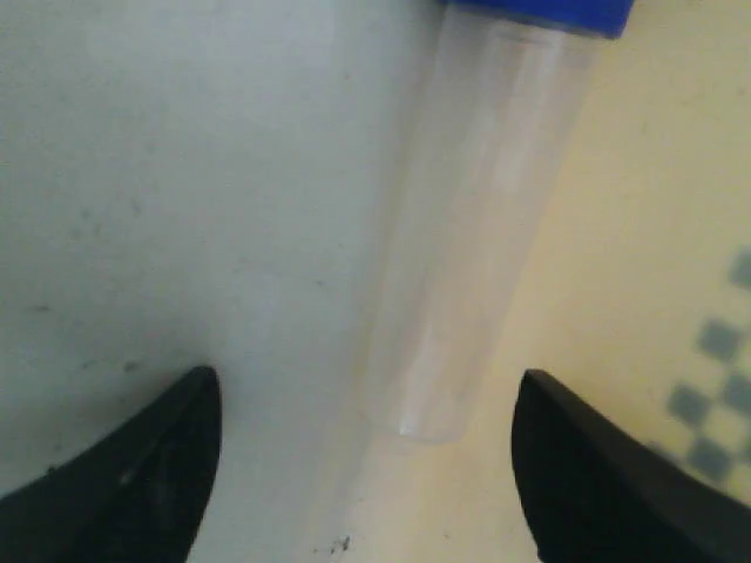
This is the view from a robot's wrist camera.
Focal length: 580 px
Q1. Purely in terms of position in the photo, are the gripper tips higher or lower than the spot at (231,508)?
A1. higher

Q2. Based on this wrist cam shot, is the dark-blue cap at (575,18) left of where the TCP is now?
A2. no

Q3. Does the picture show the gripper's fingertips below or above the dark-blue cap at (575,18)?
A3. below

